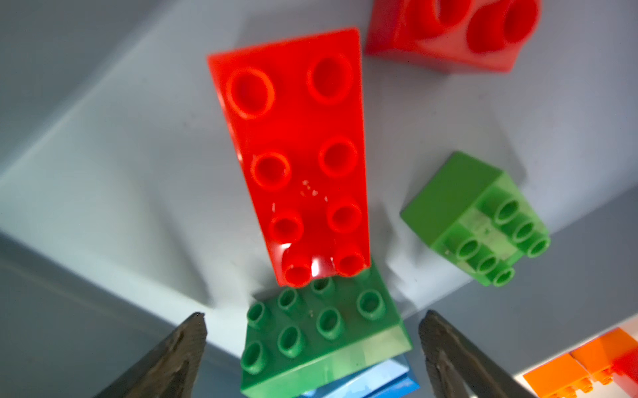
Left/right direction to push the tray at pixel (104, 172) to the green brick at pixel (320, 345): right.
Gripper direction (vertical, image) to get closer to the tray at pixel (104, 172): up.
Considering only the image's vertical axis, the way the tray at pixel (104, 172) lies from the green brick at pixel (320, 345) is up.
